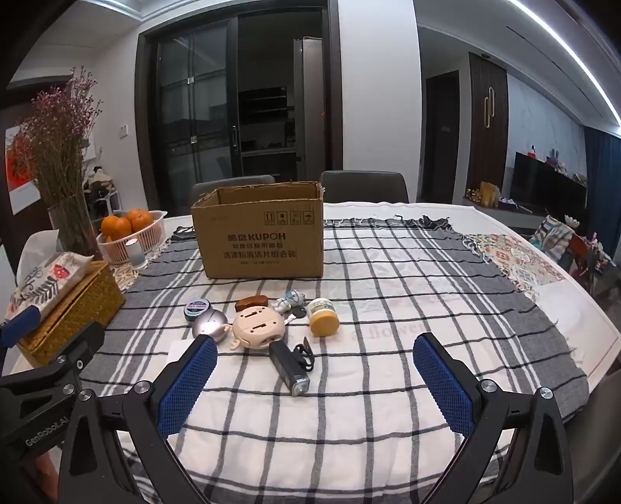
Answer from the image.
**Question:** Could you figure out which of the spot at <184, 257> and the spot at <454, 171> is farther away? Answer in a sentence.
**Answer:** The spot at <454, 171> is further away.

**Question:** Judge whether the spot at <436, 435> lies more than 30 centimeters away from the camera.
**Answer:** Nope.

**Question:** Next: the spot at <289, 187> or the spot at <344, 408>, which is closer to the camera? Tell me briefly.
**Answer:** Closer: the spot at <344, 408>

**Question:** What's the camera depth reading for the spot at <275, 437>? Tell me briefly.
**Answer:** Somewhere near 19.9 centimeters.

